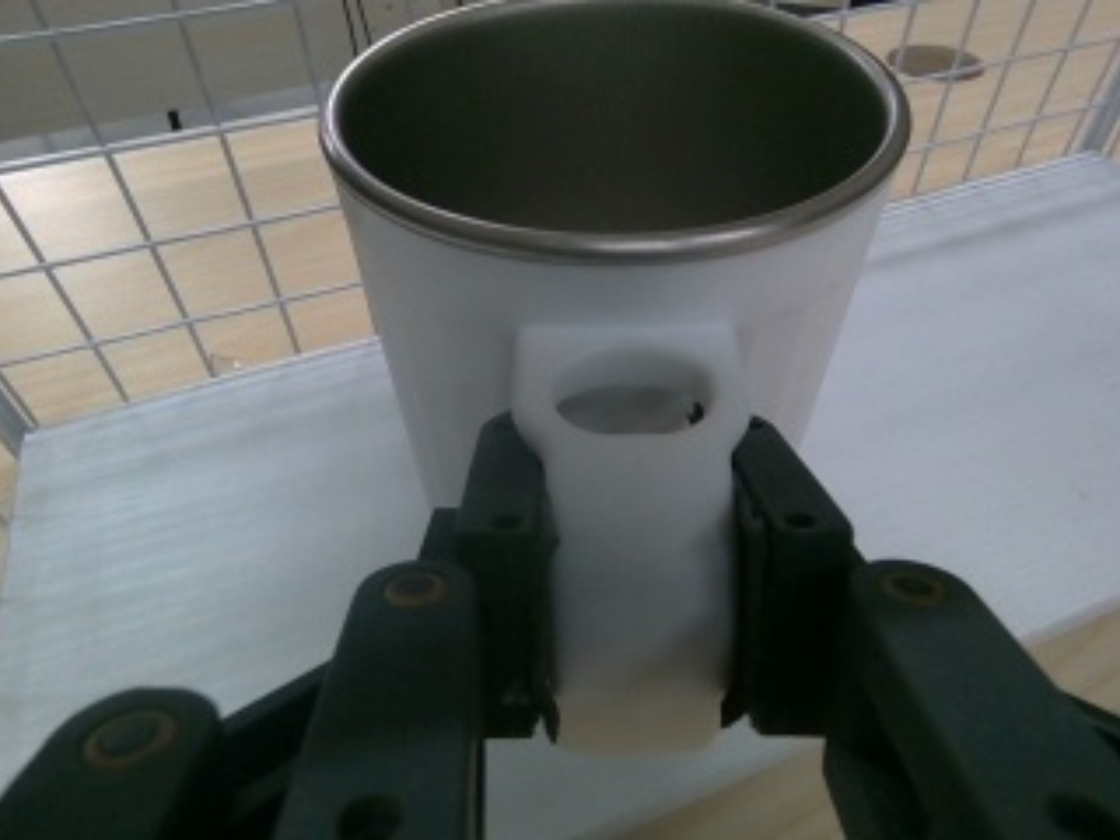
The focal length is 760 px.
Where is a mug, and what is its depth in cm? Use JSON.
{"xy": [614, 162], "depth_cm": 17.7}
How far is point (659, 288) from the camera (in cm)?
8.3
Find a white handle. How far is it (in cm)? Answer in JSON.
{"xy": [656, 554], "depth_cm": 7.5}
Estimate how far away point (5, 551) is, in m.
0.194
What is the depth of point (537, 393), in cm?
8.3
